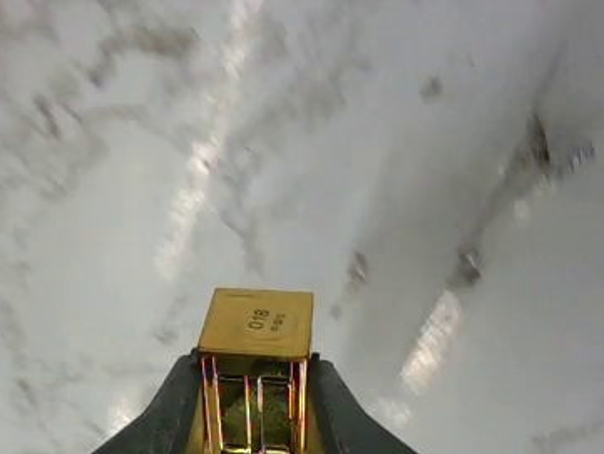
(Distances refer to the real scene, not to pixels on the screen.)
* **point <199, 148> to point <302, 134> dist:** 3.5cm
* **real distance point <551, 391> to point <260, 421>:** 12.7cm
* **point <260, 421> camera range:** 13.4cm
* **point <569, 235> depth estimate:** 20.4cm
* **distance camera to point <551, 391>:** 22.0cm
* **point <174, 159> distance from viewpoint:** 22.2cm
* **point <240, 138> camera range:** 21.5cm
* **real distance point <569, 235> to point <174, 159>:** 12.8cm
